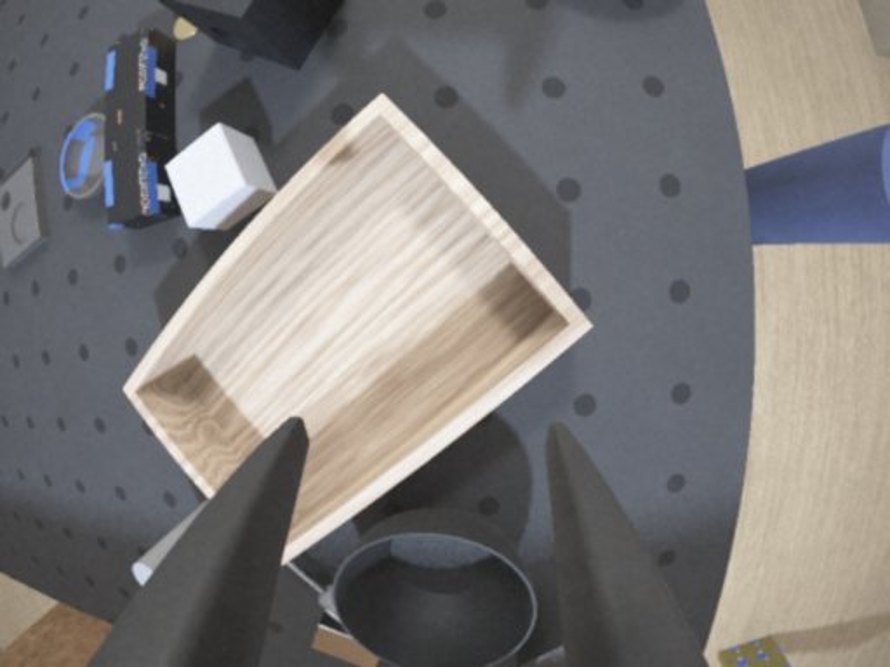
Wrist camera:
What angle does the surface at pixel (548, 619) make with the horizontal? roughly 90 deg
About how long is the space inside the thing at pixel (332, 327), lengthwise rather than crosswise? roughly 20.1 centimetres
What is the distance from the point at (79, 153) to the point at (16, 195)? roughly 9.0 centimetres
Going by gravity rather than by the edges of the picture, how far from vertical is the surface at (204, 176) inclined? roughly 90 deg
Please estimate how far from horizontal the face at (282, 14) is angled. roughly 90 deg
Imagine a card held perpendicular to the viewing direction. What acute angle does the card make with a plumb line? roughly 80 deg
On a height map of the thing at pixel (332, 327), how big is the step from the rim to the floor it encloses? roughly 4.4 centimetres
